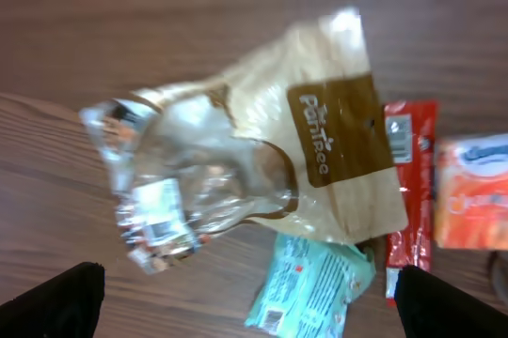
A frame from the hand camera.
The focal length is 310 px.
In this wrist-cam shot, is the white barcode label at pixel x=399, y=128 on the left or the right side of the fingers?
My answer: right.

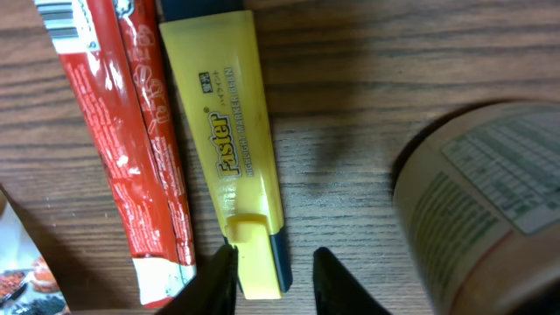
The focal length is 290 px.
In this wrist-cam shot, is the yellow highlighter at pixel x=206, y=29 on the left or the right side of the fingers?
My answer: left.

